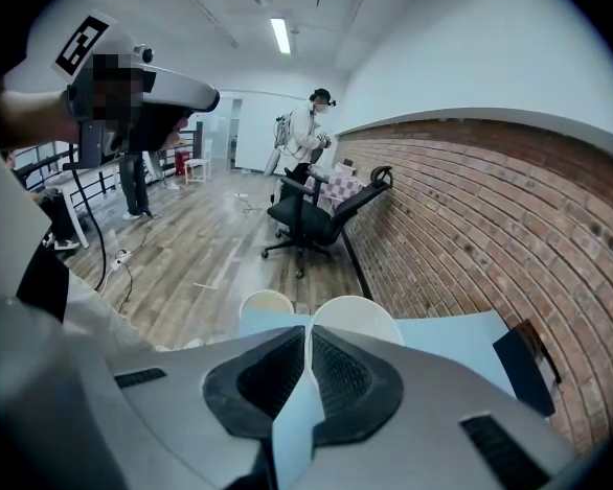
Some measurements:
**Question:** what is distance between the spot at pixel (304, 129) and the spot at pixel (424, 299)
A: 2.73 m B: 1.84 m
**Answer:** B: 1.84 m

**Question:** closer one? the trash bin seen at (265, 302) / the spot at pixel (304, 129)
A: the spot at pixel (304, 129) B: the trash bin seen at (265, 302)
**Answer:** B: the trash bin seen at (265, 302)

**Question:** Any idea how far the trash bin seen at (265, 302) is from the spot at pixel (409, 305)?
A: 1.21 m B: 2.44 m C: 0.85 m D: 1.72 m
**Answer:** C: 0.85 m

